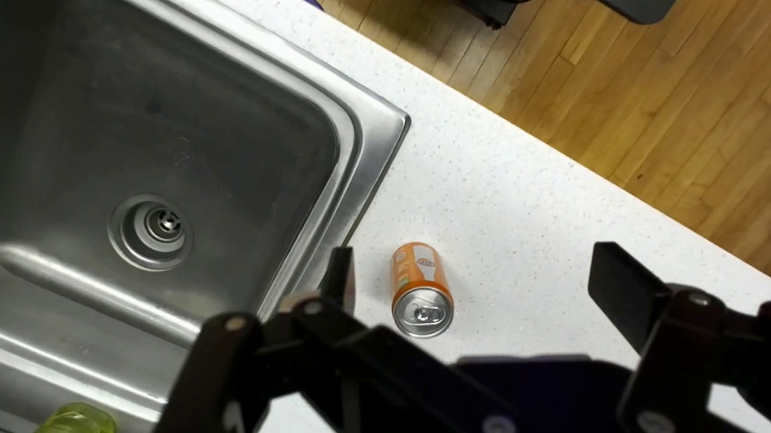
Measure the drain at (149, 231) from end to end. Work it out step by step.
True span ≈ 10.8 cm
Endpoints: (117, 207), (183, 258)
Span in the image = sqrt((183 - 117)^2 + (258 - 207)^2) = 83 px
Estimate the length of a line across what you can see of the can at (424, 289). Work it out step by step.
True span ≈ 5.3 cm
Endpoints: (392, 289), (449, 289)
Span in the image = 449 - 392 = 57 px
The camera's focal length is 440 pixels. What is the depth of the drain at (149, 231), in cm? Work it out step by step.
Distance = focal length * true span / span in the image = 440 * 10.8 / 83 = 57.3 cm
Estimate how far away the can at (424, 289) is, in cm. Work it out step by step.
Distance = focal length * true span / span in the image = 440 * 5.3 / 57 = 40.9 cm
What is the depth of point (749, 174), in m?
1.36
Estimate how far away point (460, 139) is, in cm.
46.0
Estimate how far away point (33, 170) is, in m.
0.56
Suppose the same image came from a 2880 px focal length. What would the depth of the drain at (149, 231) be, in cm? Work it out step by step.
Distance = focal length * true span / span in the image = 2880 * 10.8 / 83 = 374.7 cm
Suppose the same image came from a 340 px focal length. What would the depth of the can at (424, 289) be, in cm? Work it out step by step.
Distance = focal length * true span / span in the image = 340 * 5.3 / 57 = 31.6 cm
